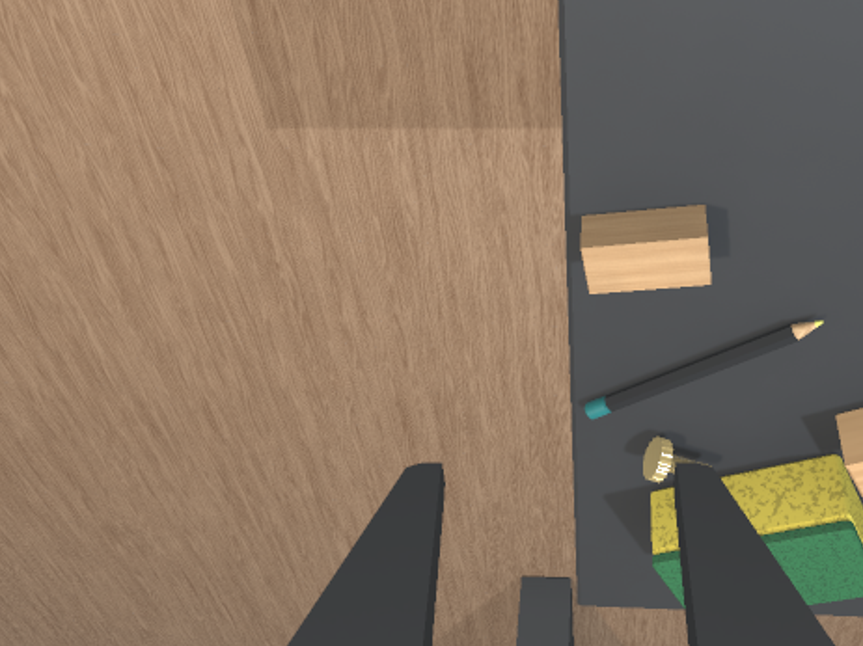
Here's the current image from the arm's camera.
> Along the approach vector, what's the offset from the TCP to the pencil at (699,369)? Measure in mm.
187 mm
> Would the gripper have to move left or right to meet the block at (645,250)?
Right
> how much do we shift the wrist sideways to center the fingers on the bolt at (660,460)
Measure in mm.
51 mm to the right
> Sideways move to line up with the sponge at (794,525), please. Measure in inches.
4.3 in to the right
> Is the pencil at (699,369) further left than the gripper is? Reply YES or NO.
NO
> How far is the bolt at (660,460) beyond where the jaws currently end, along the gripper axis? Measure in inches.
7.0 in
